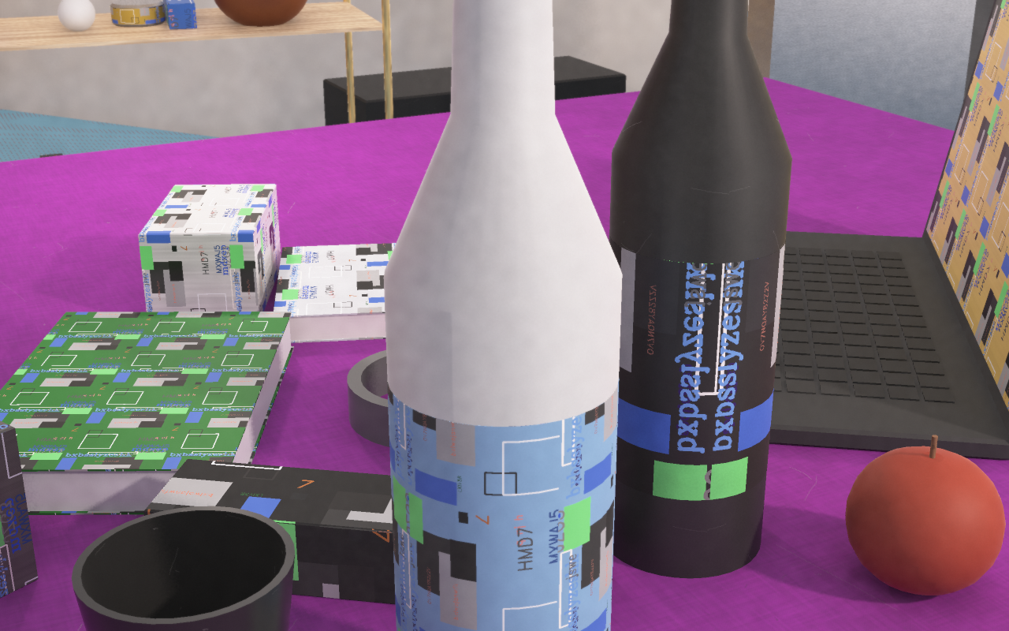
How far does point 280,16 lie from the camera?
2.101 meters

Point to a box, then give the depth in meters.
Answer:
(211, 248), 0.857 meters

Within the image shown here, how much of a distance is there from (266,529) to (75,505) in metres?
0.218

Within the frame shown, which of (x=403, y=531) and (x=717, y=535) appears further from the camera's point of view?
(x=717, y=535)

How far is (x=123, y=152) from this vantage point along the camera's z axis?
51.34 inches

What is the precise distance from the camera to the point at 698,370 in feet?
1.813

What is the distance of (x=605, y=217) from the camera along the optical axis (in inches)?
43.32

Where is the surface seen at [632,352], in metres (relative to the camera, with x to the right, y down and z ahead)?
(0.055, 0.016, 0.564)

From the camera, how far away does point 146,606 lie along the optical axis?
1.556ft

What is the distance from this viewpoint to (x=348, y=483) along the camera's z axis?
59.6 cm

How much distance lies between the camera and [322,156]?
50.74 inches

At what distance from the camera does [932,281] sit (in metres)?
0.917

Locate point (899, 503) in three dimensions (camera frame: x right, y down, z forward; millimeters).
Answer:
(166, 79, 552)

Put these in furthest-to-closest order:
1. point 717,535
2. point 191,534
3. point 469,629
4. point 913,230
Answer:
1. point 913,230
2. point 717,535
3. point 191,534
4. point 469,629

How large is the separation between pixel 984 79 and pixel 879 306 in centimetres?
18.8

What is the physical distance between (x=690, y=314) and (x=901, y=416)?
23.1 cm

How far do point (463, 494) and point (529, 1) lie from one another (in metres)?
0.150

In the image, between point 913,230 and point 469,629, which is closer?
point 469,629
